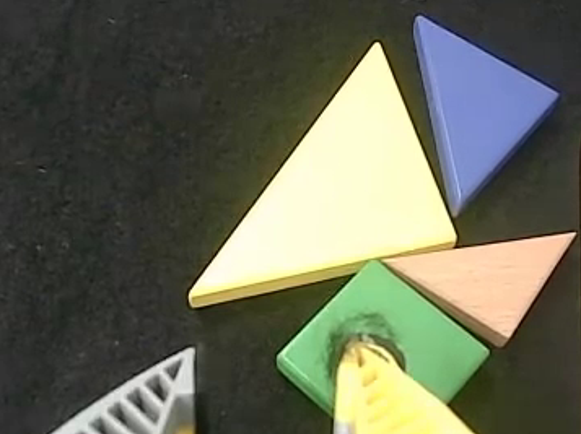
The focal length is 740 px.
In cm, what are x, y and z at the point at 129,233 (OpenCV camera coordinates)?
(-4.2, 0.4, 19.3)

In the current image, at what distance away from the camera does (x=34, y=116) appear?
21.1 centimetres

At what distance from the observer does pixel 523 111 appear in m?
0.205

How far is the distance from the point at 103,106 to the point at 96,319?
0.067m

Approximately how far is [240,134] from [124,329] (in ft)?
0.212

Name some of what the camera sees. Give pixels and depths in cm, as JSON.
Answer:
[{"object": "blue triangle", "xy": [477, 104], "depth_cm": 20.5}, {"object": "green square", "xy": [412, 324], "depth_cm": 17.1}, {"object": "yellow triangle", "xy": [337, 194], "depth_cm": 19.0}, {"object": "tan triangle", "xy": [489, 283], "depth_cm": 18.0}]

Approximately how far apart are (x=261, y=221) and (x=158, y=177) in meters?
0.035

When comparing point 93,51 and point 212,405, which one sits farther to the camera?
point 93,51

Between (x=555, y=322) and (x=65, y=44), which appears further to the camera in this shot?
(x=65, y=44)

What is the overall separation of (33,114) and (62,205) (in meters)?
0.033

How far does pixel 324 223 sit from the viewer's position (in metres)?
0.186

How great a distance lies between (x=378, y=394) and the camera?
125 mm

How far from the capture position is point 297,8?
0.765 feet

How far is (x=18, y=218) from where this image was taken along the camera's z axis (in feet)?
0.639

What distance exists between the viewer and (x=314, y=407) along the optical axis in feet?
0.560

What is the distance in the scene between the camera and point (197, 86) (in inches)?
8.58

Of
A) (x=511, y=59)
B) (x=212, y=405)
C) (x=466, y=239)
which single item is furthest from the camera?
(x=511, y=59)

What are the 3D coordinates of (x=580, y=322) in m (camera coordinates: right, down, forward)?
(0.069, 0.025, 0.183)
